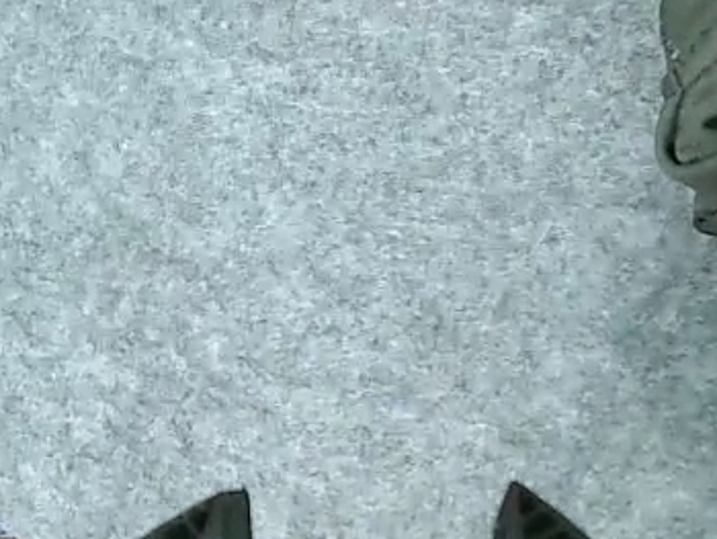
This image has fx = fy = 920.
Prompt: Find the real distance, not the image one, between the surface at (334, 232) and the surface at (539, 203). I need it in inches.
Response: 2.1 in

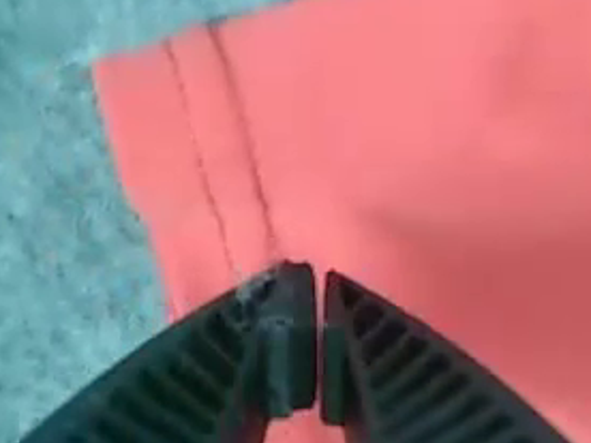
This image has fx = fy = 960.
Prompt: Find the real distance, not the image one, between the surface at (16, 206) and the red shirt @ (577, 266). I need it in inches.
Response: 3.7 in

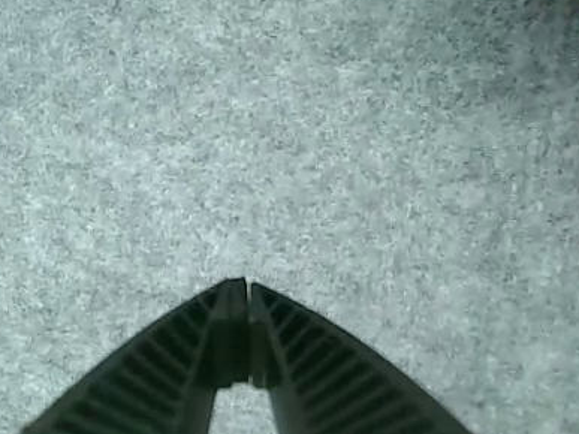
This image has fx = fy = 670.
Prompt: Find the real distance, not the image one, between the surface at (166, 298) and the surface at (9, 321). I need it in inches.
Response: 2.8 in

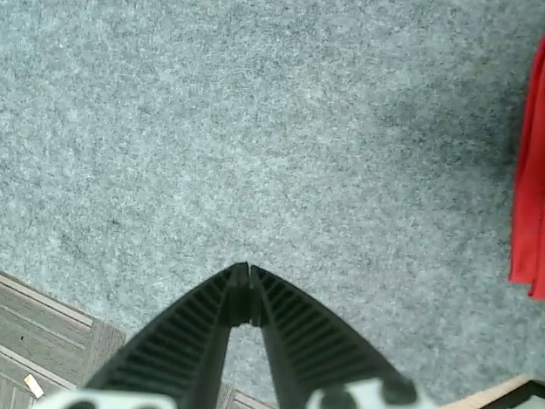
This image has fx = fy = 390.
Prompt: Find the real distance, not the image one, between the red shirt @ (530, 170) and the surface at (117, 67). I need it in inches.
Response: 10.0 in

